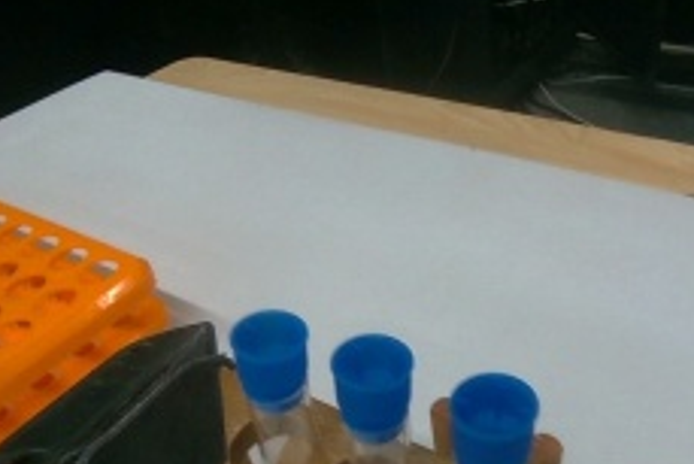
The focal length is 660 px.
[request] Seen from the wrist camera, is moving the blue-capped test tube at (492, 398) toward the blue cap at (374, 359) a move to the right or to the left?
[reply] left
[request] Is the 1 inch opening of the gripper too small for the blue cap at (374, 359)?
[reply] no
